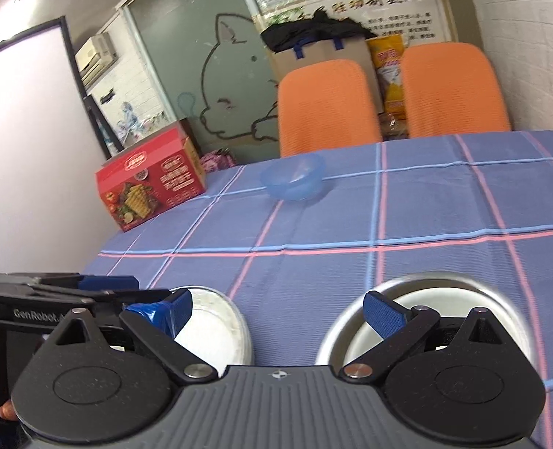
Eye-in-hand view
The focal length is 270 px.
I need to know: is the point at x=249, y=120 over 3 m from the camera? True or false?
false
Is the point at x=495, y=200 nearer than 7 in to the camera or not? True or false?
false
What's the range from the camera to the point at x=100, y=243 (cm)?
69.5 cm
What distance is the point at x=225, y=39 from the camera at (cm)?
125.4 cm
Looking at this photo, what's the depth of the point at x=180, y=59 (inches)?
55.2 in
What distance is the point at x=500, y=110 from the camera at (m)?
0.604 m
